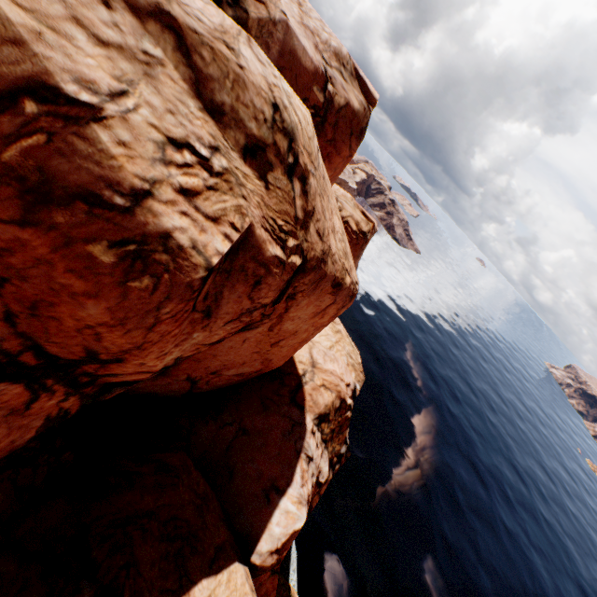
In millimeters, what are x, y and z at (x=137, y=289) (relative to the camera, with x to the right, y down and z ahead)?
(-2617, -144, 4855)

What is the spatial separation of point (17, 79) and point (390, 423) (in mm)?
52518

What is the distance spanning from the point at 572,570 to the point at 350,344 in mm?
74340

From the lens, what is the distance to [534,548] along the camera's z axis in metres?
52.5

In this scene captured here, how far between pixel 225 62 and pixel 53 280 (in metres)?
5.82

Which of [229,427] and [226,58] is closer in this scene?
[226,58]

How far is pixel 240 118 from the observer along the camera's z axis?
23.2 ft

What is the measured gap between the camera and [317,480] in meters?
17.2

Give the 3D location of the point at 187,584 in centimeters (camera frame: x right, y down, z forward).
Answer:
(-344, 890, 929)

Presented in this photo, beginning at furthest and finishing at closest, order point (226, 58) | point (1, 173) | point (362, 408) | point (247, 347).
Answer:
point (362, 408)
point (247, 347)
point (226, 58)
point (1, 173)

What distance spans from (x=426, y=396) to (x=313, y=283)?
59301 mm

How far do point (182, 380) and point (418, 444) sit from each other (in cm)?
4844

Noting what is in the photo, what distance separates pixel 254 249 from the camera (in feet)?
23.8

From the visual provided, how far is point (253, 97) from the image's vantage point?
7.26 m

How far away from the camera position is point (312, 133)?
10.9 m

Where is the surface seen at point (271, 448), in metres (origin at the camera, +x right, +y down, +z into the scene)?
(-1.40, 7.87, 15.69)

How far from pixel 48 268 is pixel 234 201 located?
140 inches

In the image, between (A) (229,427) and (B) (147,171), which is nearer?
(B) (147,171)

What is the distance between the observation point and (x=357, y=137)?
55.1 feet

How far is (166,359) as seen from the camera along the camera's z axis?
6770 millimetres

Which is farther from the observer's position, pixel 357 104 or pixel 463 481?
pixel 463 481

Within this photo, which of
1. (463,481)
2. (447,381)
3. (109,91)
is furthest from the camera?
(447,381)

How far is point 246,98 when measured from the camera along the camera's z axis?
7117 millimetres
